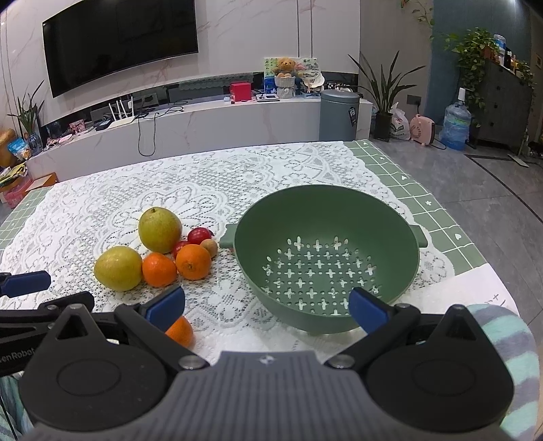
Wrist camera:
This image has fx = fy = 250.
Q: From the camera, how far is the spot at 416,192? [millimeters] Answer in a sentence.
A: The z-distance from the camera to the spot at 416,192 is 460 millimetres.
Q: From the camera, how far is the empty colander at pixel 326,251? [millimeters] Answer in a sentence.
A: The z-distance from the camera to the empty colander at pixel 326,251 is 347 millimetres.
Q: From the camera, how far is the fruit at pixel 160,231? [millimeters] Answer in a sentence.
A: The z-distance from the camera to the fruit at pixel 160,231 is 317 millimetres.
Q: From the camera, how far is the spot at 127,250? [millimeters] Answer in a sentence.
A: The z-distance from the camera to the spot at 127,250 is 288 millimetres.
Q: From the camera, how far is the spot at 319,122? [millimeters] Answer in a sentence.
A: The z-distance from the camera to the spot at 319,122 is 1553 millimetres.
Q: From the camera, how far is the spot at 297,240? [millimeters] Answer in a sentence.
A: The z-distance from the camera to the spot at 297,240 is 355 millimetres.
